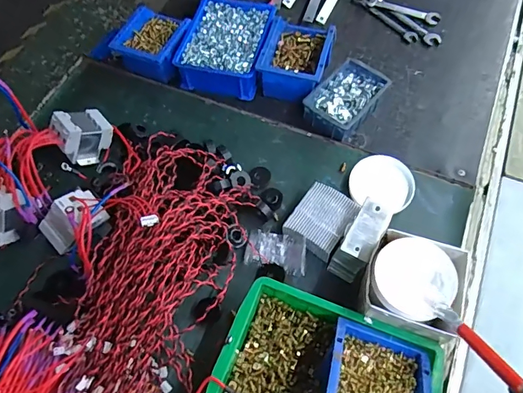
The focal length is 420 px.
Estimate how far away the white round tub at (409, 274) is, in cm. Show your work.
Endpoints: (372, 279), (458, 279)
Real span: about 10.4 cm
Span in pixels = 458 - 372 = 86 px
Depth = focal length * real span / span in pixels = 420 * 10.4 / 86 = 50.8 cm
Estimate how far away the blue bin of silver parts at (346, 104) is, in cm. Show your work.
Endpoints: (371, 68), (315, 130)
Real span: about 15.0 cm
Span in pixels = sqrt((371 - 315)^2 + (130 - 68)^2) = 84 px
Depth = focal length * real span / span in pixels = 420 * 15.0 / 84 = 75.0 cm
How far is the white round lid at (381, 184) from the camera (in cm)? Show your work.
Endpoints: (348, 184), (415, 184)
Real span: about 10.6 cm
Span in pixels = 415 - 348 = 67 px
Depth = focal length * real span / span in pixels = 420 * 10.6 / 67 = 66.4 cm
